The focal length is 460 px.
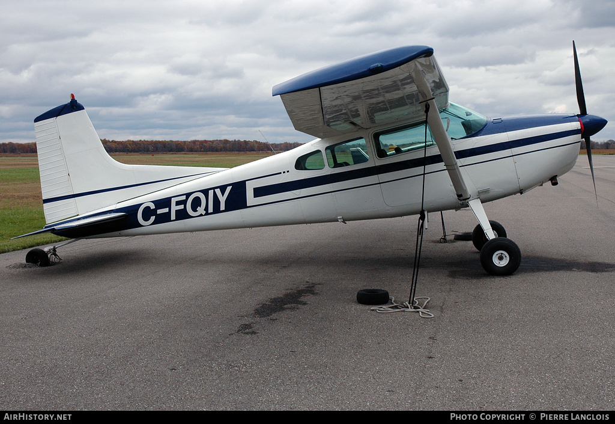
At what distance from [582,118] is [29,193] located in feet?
85.7

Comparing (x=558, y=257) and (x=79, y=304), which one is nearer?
(x=79, y=304)

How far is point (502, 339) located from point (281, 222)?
427 cm

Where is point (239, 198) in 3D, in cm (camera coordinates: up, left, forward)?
(23, 114, 767)

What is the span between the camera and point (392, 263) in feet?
23.9

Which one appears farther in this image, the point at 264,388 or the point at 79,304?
the point at 79,304

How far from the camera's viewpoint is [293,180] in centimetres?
740

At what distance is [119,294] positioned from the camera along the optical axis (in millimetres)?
6141

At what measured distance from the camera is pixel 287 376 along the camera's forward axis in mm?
3535

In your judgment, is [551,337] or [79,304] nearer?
[551,337]

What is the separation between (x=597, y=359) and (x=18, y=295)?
674cm

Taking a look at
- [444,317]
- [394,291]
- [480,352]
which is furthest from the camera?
[394,291]

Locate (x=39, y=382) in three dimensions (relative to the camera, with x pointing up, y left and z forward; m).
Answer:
(-1.32, 2.08, 3.56)

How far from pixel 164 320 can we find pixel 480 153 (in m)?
4.91

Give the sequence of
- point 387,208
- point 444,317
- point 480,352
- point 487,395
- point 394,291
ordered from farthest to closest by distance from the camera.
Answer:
point 387,208 → point 394,291 → point 444,317 → point 480,352 → point 487,395

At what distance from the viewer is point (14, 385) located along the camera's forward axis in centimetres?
353

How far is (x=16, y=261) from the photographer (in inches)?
340

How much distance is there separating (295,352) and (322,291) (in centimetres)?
195

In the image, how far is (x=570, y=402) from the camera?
2.92 metres

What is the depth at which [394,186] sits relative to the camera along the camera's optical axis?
7.01 metres

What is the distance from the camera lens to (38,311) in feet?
18.1

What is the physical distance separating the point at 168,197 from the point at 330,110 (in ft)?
11.5

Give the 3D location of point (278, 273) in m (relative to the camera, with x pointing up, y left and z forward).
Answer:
(-0.94, 0.44, 7.02)
